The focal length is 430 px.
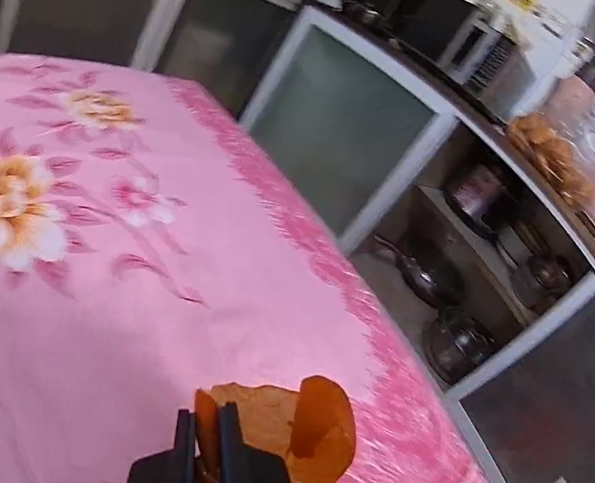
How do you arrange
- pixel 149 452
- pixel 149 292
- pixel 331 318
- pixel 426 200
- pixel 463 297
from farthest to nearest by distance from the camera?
pixel 463 297
pixel 426 200
pixel 331 318
pixel 149 292
pixel 149 452

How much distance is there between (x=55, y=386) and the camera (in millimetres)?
184

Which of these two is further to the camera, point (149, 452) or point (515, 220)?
point (515, 220)

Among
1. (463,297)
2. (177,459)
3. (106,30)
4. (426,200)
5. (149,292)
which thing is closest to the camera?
(177,459)

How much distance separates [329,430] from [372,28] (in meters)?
1.58

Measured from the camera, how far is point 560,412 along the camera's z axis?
885 millimetres

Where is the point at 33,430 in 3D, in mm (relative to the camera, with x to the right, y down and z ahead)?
(-124, 88, 160)

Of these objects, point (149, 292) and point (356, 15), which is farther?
point (356, 15)

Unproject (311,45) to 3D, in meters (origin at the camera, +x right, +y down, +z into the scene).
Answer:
(0.074, -0.642, 1.294)

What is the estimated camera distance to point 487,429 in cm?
102.0

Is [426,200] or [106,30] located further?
[426,200]

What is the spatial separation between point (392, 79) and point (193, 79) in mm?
632

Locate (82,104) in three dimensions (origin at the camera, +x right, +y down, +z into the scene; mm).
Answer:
(-219, -157, 401)

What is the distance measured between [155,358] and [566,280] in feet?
3.98

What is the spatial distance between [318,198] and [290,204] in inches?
34.32

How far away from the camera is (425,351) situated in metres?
1.22

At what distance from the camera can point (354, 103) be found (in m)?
1.23

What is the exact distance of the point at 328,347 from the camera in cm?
33.7

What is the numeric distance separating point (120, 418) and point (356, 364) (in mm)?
205

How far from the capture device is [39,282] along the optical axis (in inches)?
8.87

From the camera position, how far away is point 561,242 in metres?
1.21

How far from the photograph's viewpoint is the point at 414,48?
1219mm

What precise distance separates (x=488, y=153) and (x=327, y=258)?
3.407 feet
